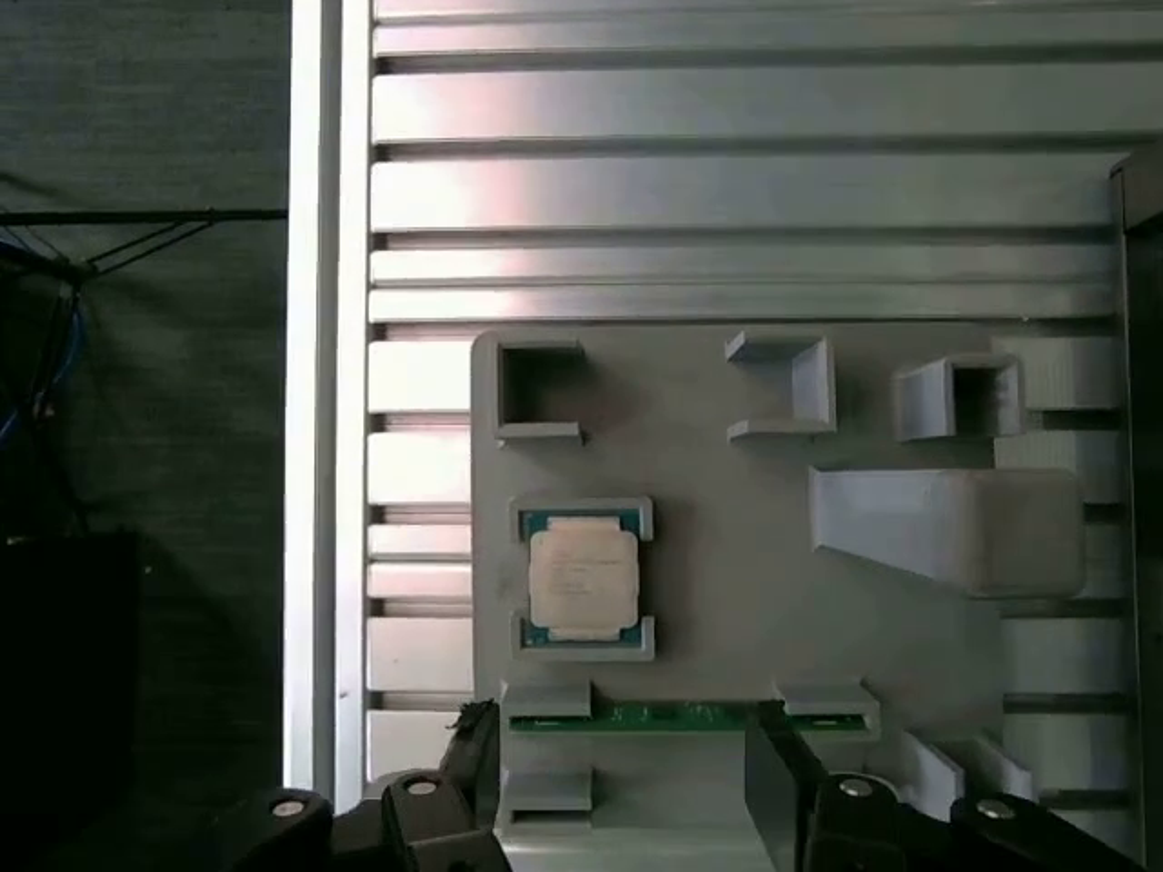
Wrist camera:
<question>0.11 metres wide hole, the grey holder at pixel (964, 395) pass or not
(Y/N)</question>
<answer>Y</answer>
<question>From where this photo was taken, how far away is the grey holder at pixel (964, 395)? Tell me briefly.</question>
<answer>Looking through the camera, the grey holder at pixel (964, 395) is about 0.285 metres away.</answer>
